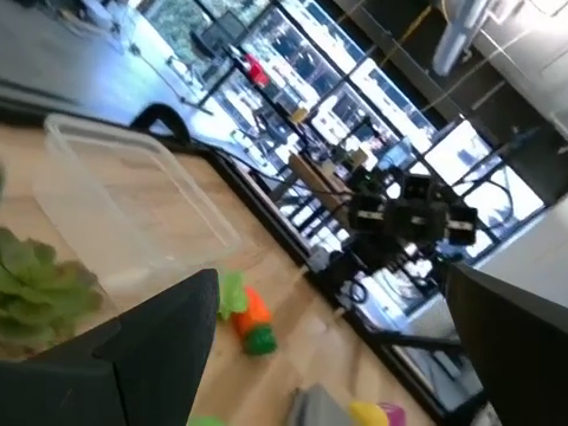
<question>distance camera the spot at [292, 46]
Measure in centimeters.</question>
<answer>I'd say 466.6 cm.</answer>
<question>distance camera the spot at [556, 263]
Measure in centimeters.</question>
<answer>I'd say 423.2 cm.</answer>
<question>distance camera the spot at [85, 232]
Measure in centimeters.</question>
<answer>I'd say 32.3 cm.</answer>
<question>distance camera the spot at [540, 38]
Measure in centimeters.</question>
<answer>I'd say 362.9 cm.</answer>
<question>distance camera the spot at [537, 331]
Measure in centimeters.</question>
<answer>I'd say 6.8 cm.</answer>
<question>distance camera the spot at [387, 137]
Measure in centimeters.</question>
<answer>I'd say 442.5 cm.</answer>
